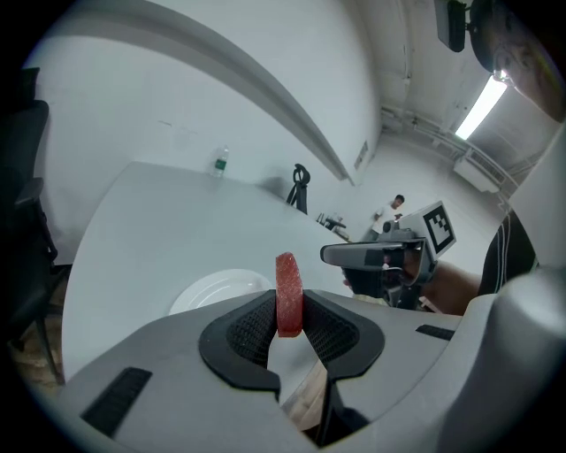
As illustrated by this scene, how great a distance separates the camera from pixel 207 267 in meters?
0.209

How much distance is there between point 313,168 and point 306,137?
45.9 centimetres

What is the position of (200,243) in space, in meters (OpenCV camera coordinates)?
(-0.178, 0.037, 0.252)

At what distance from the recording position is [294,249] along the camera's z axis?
0.420 m

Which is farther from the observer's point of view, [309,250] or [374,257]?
[309,250]

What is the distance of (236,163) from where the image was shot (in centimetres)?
92.3

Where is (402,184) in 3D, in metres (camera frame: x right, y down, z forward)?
(2.544, -0.899, 2.279)

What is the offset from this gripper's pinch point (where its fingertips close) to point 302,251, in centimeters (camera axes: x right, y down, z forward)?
(4.6, 3.0, 31.4)

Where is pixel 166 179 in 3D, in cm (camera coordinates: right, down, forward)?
(-49.8, -19.7, 43.6)

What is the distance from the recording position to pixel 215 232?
0.311 m

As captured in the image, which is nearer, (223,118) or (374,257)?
(374,257)

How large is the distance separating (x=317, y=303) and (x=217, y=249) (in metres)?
0.246

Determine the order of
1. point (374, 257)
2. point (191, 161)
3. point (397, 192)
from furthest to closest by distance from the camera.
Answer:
point (397, 192) → point (191, 161) → point (374, 257)

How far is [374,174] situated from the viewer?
2.623 meters

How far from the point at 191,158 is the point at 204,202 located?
20.21 inches

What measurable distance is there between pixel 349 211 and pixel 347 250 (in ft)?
10.535

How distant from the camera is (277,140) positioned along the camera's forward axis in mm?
1044

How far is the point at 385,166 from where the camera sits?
97.08 inches

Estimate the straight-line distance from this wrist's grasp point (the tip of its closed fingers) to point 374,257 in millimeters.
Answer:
102

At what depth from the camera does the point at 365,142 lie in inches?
77.47

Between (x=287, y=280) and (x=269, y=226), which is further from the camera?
(x=269, y=226)

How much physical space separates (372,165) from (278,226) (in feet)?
10.656

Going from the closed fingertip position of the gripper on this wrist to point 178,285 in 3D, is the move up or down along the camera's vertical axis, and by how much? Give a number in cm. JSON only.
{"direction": "down", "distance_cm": 3.3}

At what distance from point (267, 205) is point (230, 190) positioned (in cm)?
21.8

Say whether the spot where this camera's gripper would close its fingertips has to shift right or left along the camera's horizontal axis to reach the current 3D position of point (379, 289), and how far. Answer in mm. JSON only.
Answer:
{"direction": "right", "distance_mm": 126}

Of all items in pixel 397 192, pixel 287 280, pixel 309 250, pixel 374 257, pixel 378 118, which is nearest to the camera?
pixel 287 280

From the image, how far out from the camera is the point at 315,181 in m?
1.844
